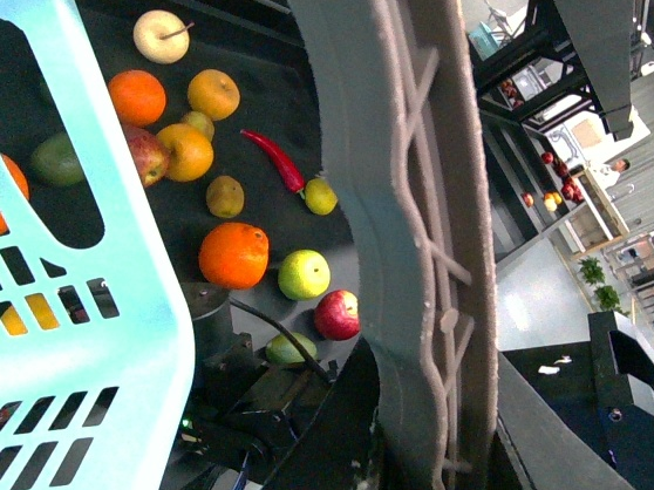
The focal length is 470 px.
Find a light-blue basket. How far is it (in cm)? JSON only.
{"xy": [118, 369], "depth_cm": 22.6}
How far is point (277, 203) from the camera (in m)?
0.827
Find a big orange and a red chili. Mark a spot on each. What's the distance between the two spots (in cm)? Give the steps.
Big orange: at (232, 256), depth: about 61.3 cm
Red chili: at (290, 174), depth: about 86.3 cm
Offset in the image plane: about 13.7 cm
Depth offset = 86.3 - 61.3 = 25.0 cm
Total distance = sqrt(offset in the image plane^2 + depth offset^2) = sqrt(13.7^2 + 25.0^2) = 28.5 cm
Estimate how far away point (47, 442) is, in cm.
20.8
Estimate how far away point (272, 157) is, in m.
0.863
